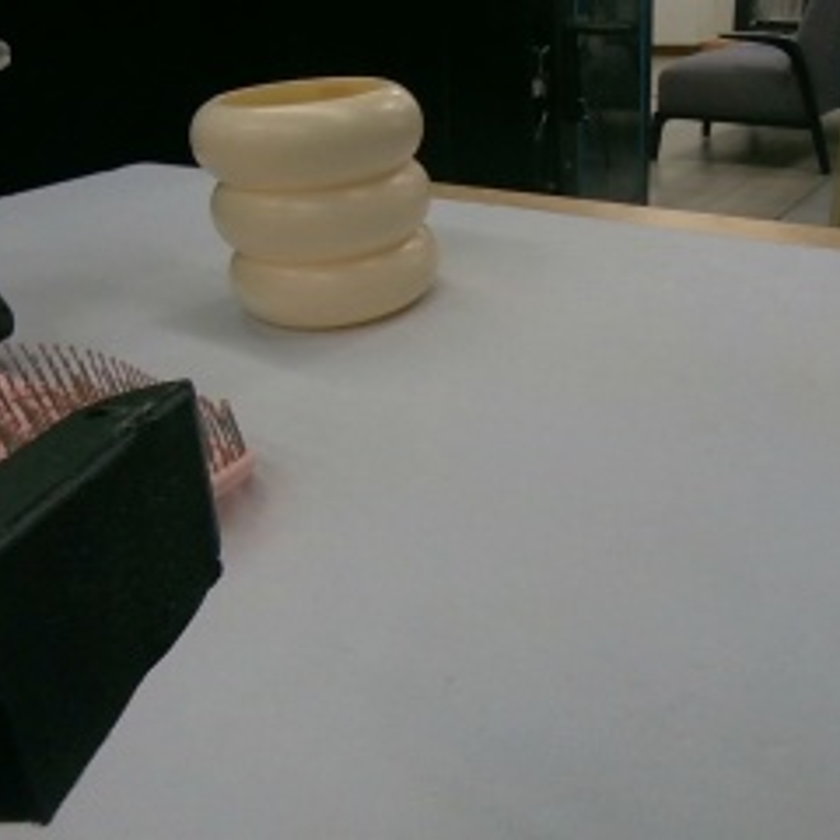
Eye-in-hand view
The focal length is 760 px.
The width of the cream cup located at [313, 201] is 9.6 cm.
